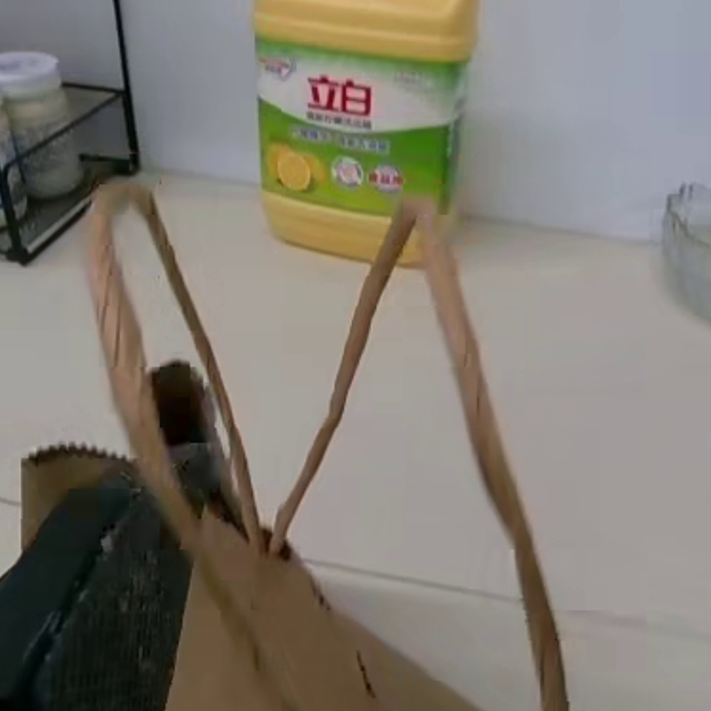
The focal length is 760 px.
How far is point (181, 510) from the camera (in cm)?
8.5
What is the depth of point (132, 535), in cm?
7.8
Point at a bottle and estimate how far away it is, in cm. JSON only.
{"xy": [362, 46], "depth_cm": 49.6}
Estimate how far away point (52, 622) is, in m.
0.064
